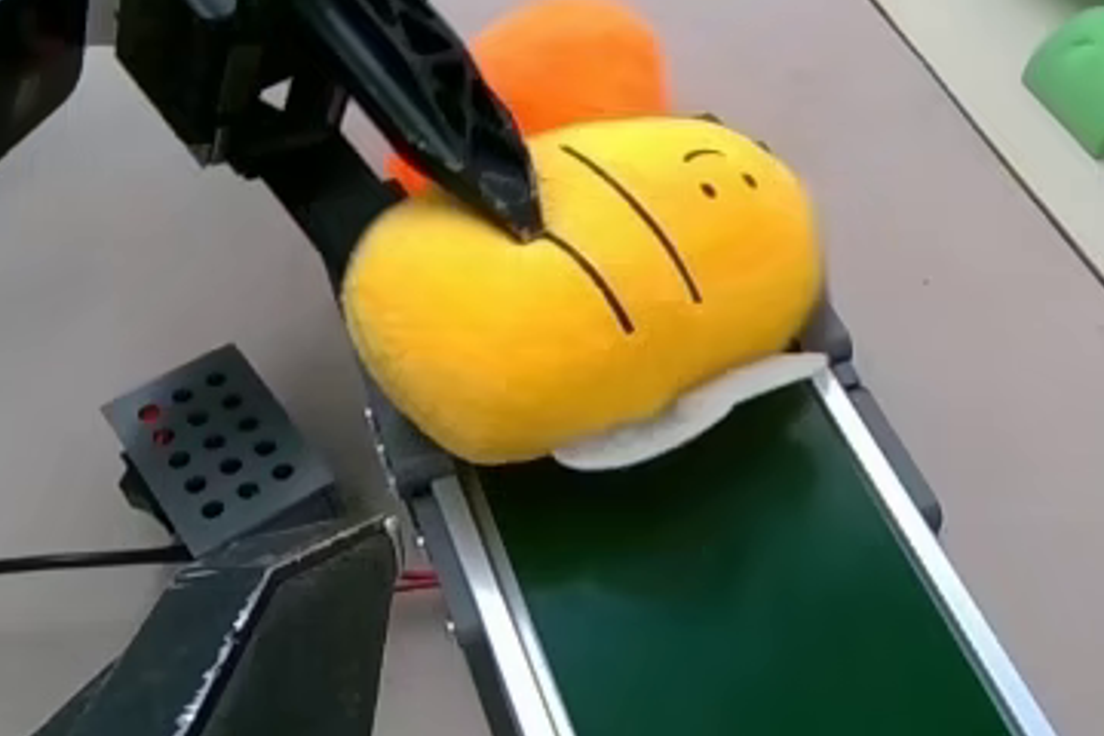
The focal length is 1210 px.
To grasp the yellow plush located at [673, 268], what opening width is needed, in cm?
5.0 cm
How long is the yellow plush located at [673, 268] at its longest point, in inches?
3.9 in
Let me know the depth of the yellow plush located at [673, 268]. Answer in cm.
24.2 cm
